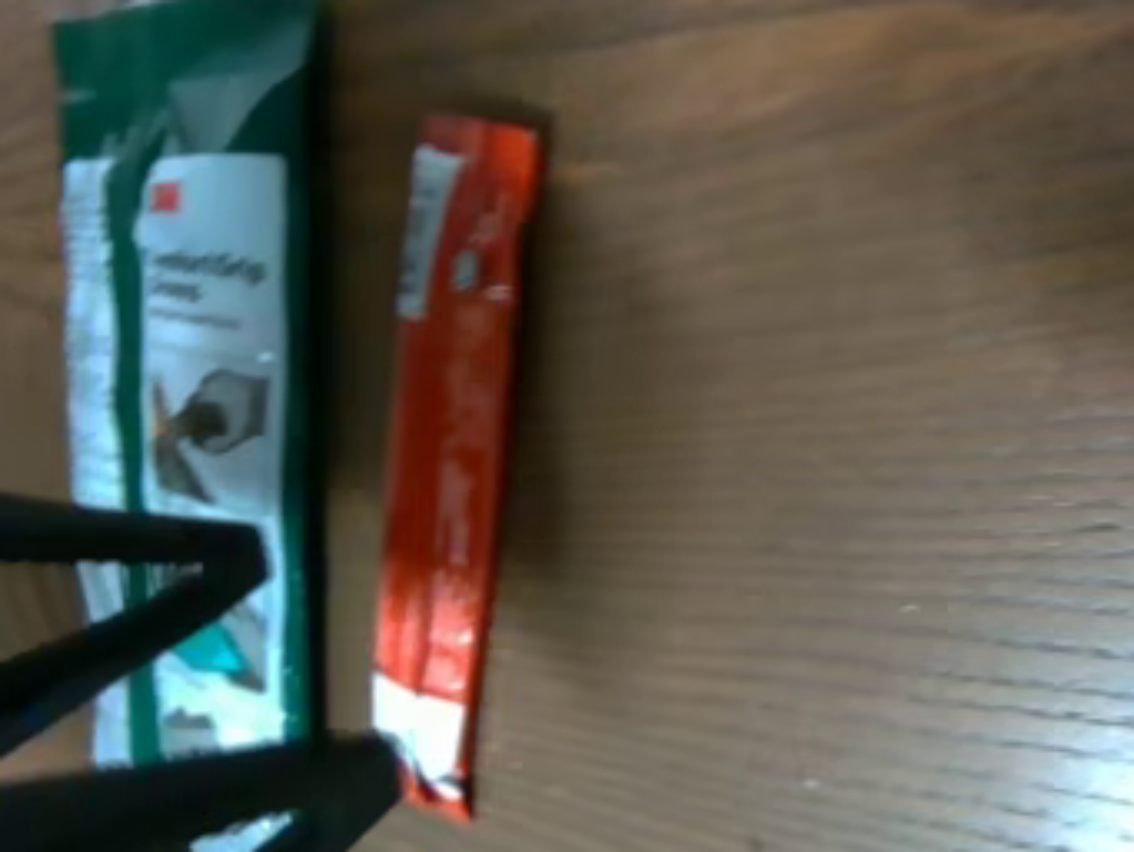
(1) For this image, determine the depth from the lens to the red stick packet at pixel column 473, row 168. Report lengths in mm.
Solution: It's 214 mm away.
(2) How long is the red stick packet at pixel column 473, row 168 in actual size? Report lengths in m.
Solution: Roughly 0.155 m at its longest.
